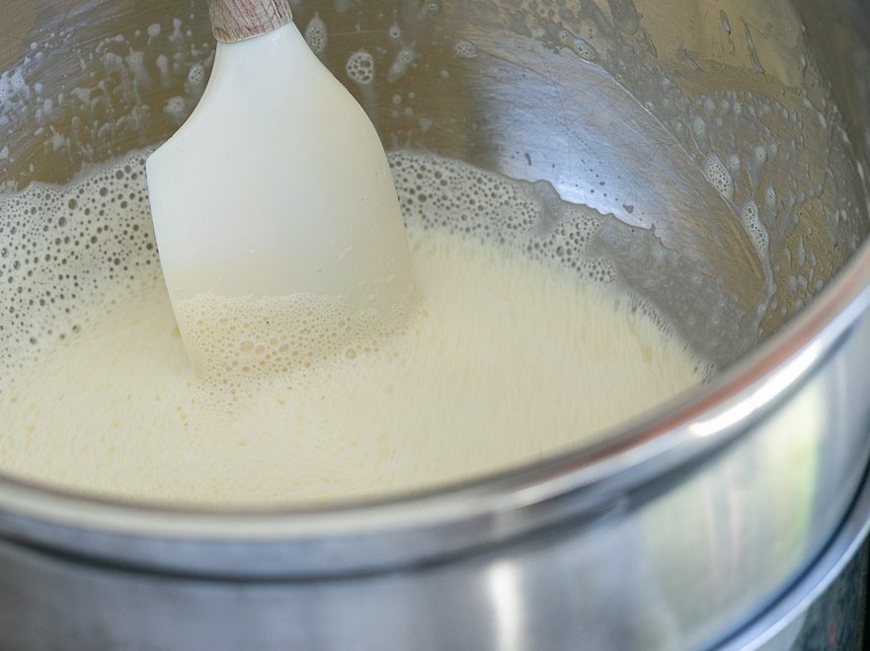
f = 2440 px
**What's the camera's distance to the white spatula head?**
I'd say 22.3 inches.

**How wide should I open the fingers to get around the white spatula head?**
Around 2.2 inches, I'd say.

